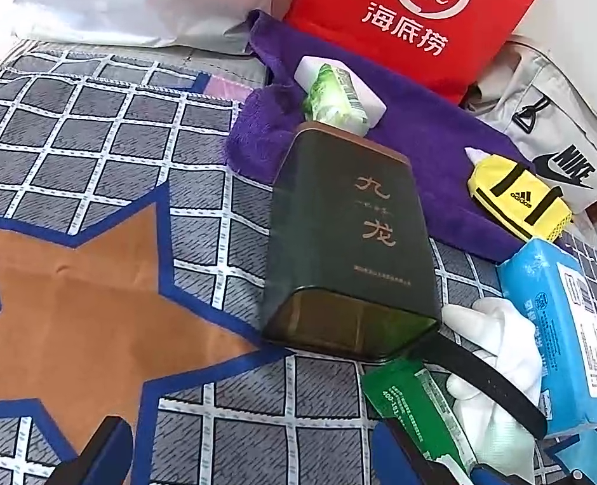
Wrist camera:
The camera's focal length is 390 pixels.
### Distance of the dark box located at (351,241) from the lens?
18.0 cm

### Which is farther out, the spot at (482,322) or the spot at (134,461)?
the spot at (482,322)

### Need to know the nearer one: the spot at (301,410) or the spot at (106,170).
the spot at (301,410)

